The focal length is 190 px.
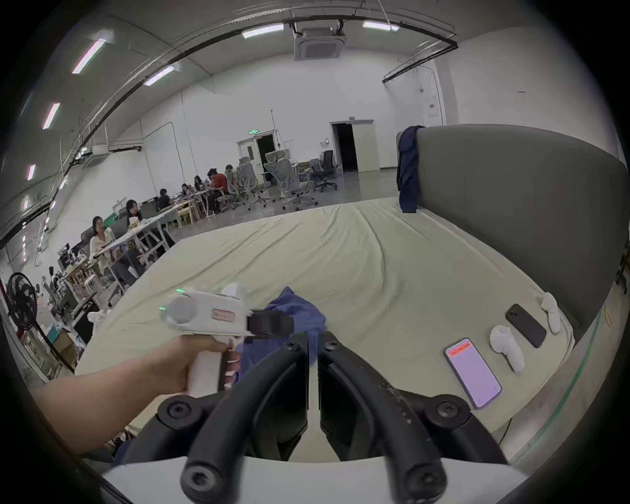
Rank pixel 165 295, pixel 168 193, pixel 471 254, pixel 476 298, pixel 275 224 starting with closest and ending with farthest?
pixel 476 298 → pixel 471 254 → pixel 165 295 → pixel 275 224 → pixel 168 193

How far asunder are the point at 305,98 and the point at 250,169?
4.325m

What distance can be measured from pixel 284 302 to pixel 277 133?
716.7 centimetres

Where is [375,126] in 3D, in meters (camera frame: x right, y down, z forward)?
(2.334, -4.913, 5.944)

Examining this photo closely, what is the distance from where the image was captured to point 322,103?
545.4 centimetres

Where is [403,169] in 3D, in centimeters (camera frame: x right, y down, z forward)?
(57.5, -54.3, 105.8)

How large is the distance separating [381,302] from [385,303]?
11mm

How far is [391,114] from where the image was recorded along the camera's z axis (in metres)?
5.671

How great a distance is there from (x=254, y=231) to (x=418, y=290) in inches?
39.69

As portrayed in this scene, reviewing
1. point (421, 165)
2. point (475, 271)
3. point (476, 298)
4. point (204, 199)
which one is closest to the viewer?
point (476, 298)

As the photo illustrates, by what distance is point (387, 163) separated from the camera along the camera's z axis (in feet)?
22.026

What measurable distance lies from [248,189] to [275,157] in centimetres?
148.8

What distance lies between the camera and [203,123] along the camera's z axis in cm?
525.7

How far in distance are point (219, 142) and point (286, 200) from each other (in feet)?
15.216

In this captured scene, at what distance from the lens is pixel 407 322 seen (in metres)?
0.403

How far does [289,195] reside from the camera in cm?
318.4

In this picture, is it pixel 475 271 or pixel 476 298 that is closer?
pixel 476 298

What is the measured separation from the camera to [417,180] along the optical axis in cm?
100.1

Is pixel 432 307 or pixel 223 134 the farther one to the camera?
pixel 223 134

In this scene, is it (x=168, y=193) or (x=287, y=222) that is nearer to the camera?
(x=287, y=222)

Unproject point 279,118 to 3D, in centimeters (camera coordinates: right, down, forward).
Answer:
(-131.8, -491.4, 563.3)

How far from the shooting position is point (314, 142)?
6.180m

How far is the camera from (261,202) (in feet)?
13.946
